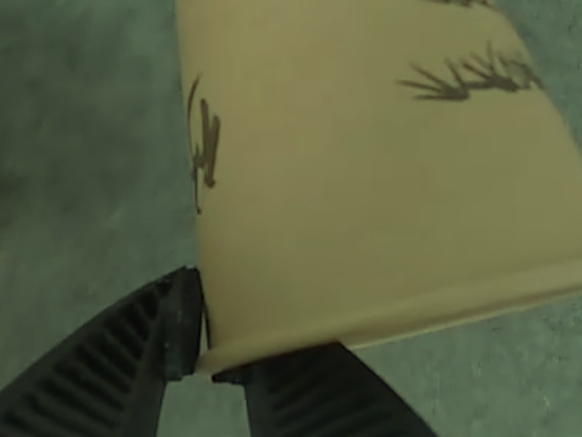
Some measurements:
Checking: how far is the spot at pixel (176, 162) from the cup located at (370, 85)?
0.15 metres.
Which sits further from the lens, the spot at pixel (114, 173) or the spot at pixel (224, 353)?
The spot at pixel (114, 173).
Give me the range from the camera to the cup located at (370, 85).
0.11 metres.
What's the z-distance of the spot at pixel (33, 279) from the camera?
0.25 metres.
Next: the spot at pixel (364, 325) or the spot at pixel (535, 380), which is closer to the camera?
The spot at pixel (364, 325).
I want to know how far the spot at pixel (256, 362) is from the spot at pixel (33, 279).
0.16 metres.
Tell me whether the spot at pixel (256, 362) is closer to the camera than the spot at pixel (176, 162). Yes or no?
Yes.
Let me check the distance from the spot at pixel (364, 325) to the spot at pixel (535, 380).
0.26 metres.
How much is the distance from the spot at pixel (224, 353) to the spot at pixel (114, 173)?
0.15 metres.
